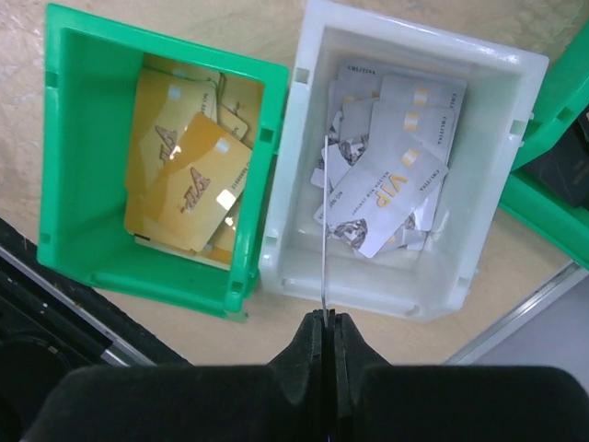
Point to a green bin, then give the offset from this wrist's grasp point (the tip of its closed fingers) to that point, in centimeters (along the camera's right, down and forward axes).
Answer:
(61, 138), offset (-13.6, -8.1, 7.9)

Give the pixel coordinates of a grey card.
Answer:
(326, 230)

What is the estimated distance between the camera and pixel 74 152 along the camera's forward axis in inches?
9.34

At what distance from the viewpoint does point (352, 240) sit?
29.1cm

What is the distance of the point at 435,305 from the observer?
0.239 m

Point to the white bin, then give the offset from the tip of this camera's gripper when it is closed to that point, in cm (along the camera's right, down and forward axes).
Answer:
[416,41], offset (4.6, -12.4, 4.3)

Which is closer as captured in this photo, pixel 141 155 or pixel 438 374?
pixel 438 374

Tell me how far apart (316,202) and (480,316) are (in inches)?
6.54

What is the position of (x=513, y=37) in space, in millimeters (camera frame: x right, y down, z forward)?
(144, -121, 249)

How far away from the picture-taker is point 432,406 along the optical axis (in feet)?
0.099

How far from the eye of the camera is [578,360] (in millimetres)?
278

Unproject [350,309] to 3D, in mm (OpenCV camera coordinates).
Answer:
(46, 73, 326)

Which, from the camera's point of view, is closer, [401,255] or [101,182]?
[101,182]

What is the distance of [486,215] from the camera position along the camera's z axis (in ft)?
0.684

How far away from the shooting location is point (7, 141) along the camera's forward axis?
0.315 m

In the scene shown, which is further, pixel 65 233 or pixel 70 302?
pixel 70 302

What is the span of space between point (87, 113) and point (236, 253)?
4.60 inches

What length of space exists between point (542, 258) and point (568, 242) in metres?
0.047

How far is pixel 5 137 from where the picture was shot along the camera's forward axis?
31.4 centimetres

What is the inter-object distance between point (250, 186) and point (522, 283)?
23.0cm
